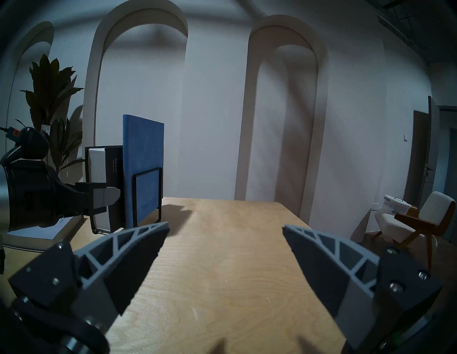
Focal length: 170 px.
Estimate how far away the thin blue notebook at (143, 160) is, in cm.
35.0
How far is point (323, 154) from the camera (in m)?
1.562
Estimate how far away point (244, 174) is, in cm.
169.7
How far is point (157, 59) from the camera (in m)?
1.393
